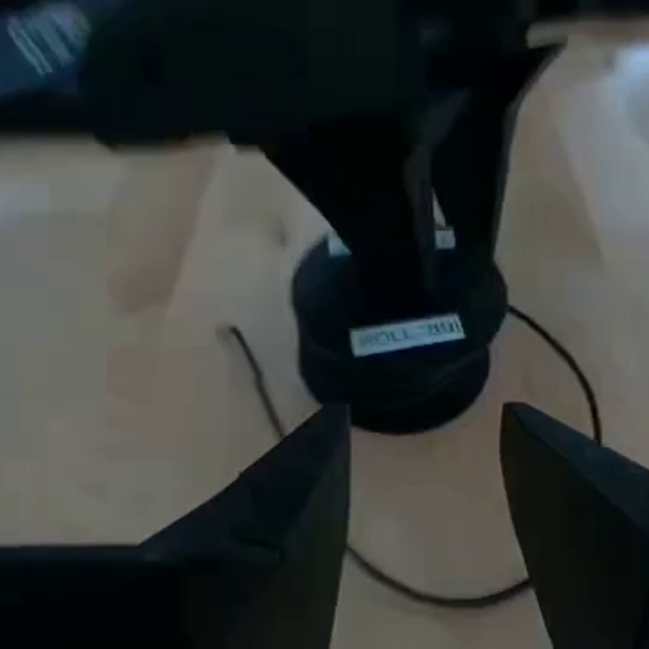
Query: Quick one: fingertip distance to the round black spool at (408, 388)?
[A] 3.6 cm [B] 6.5 cm
Result: [B] 6.5 cm
